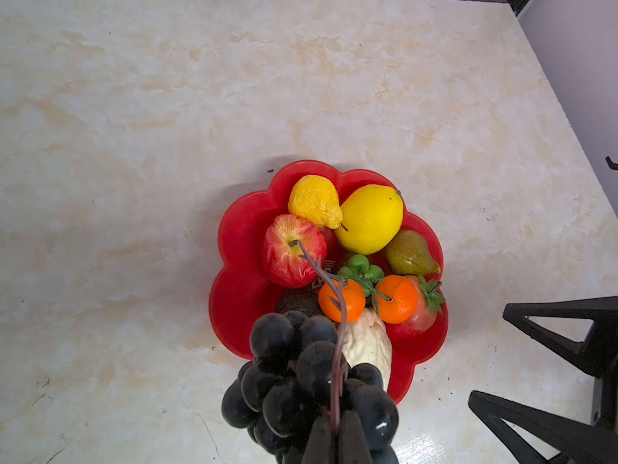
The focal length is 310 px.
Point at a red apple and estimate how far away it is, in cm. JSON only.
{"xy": [286, 266], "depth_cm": 29.3}
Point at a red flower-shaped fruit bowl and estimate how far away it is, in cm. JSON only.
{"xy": [243, 297], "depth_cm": 30.3}
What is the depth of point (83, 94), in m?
0.347
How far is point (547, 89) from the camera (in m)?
0.582
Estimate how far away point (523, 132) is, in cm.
53.0
